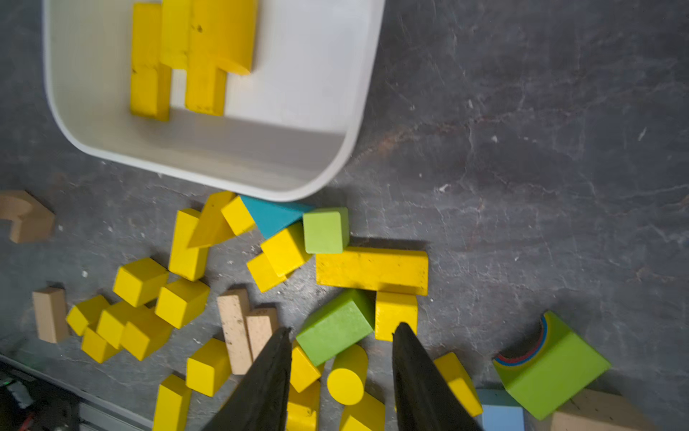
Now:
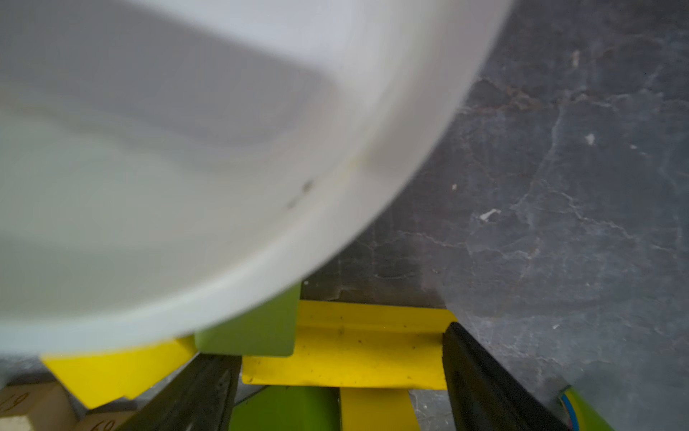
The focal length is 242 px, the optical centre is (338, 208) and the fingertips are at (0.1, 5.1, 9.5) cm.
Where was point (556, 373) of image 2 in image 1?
[532, 298]
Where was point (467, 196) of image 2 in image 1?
[428, 179]
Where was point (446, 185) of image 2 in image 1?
[416, 175]
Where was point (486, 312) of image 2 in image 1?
[460, 248]
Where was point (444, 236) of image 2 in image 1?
[420, 202]
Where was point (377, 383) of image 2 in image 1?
[392, 288]
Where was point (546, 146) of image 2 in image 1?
[468, 147]
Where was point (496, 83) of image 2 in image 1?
[430, 123]
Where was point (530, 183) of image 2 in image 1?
[464, 167]
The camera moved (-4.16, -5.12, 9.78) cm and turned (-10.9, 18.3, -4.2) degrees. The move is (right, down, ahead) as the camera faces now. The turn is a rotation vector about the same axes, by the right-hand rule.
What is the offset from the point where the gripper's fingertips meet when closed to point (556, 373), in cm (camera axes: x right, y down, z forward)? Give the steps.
In image 1: (532, 298)
Lens distortion: small
Without the rotation = (532, 298) rotated by (10.9, -18.3, 4.2) degrees = (418, 247)
Parallax in x = 418 - 556 = -138 px
Pixels from centre = 418 - 338 = 80 px
Depth = (focal length * move right - pixels from centre * move ahead) / parallax = (242 * (-4.16) - 80 * 9.78) / (-138) = (-1006.72 - 782.4) / (-138) = -1789.12 / (-138) = 13.0 cm
Right of the camera: about 11.8 cm
Down from the camera: about 8.3 cm
Offset = (right, down, depth) - fingertips = (11.8, 8.3, 13.0) - (0.1, 5.1, 9.5) = (11.7, 3.2, 3.5) cm
Would closing now pinch that exact spot? no
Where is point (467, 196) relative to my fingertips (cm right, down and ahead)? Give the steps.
In image 1: (428, 179)
Lens distortion: small
Without the rotation = (428, 179) rotated by (10.9, -18.3, 4.2) degrees = (352, 138)
Parallax in x = 352 - 467 = -115 px
Pixels from centre = 352 - 338 = 14 px
Depth = (focal length * move right - pixels from centre * move ahead) / parallax = (242 * (-4.16) - 14 * 9.78) / (-115) = (-1006.72 - 136.92) / (-115) = -1143.64 / (-115) = 9.9 cm
Right of the camera = (x - centre x) * depth / focal length = (467 - 338) * 9.9 / 242 = 5.3 cm
Down from the camera = (y - centre y) * depth / focal length = (196 - 208) * 9.9 / 242 = -0.5 cm
Offset = (right, down, depth) - fingertips = (5.3, -0.5, 9.9) - (0.1, 5.1, 9.5) = (5.2, -5.6, 0.4) cm
Would closing now pinch that exact spot? no
